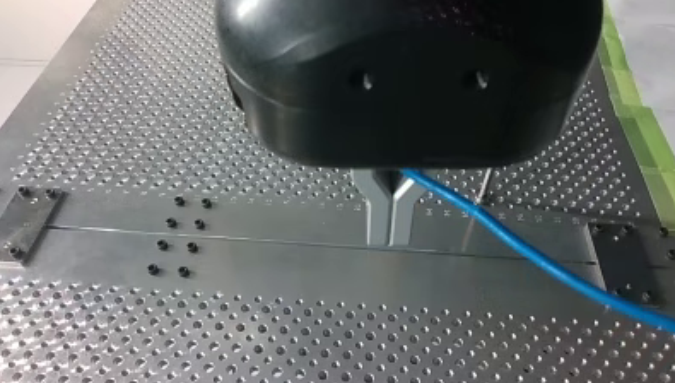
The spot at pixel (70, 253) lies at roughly 0.53m from the camera.
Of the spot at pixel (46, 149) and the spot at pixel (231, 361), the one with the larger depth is the spot at pixel (46, 149).
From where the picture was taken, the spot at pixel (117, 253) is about 0.53m away.
